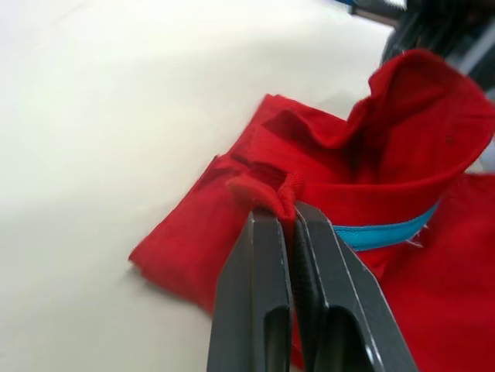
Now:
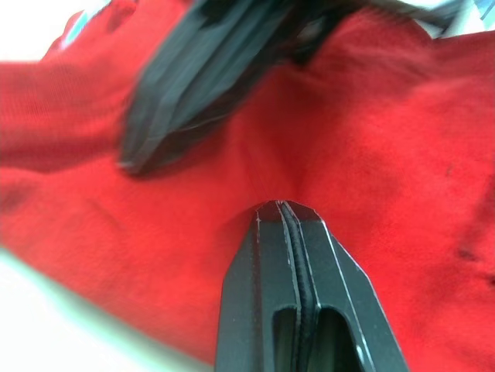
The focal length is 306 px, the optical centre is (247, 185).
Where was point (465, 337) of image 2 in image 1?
out of view
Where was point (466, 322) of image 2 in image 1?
out of view
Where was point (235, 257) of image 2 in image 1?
on the gripper
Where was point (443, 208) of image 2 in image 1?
out of view
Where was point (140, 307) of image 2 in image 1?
out of view
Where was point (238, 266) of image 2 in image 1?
on the gripper
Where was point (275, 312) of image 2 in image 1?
on the gripper
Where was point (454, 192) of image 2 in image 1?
out of view
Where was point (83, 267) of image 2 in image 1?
out of view
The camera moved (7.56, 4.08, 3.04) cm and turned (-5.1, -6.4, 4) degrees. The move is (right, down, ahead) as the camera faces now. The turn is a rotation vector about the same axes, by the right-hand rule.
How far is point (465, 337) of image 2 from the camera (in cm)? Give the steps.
Same point in image 1: out of view, so can't triangulate
Depth by eye ≈ 7.8 cm
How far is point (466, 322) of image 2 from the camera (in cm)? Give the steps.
Same point in image 1: out of view, so can't triangulate
Depth by eye ≈ 7.9 cm
